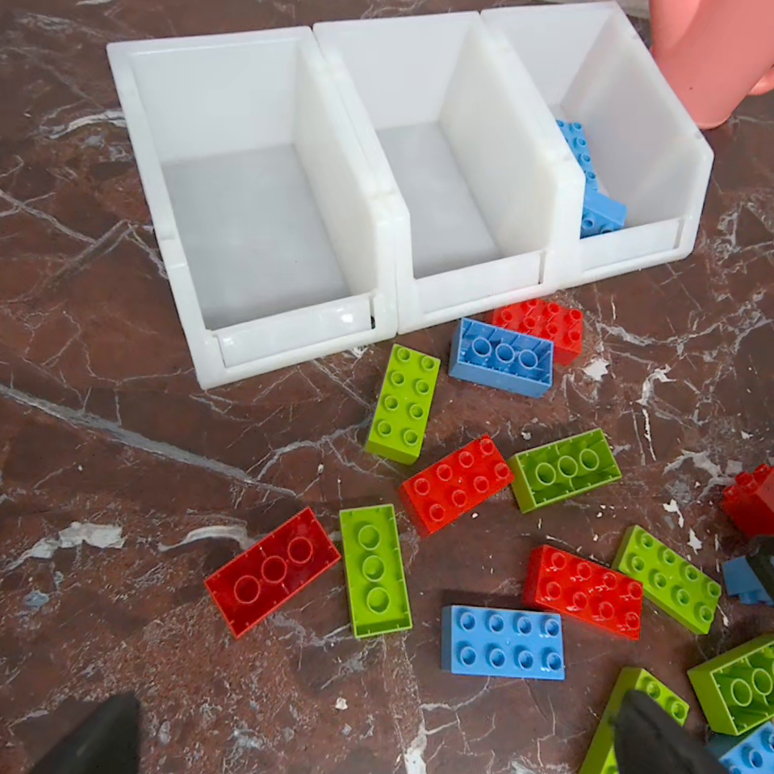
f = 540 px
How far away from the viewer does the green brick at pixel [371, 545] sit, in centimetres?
Looks like 30.4cm.
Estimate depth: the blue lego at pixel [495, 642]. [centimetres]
Its depth is about 29.1cm.
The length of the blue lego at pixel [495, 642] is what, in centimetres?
6.8cm.
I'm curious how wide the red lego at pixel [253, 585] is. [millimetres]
31mm wide.
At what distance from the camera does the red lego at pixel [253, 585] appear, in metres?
I'd estimate 0.279m.
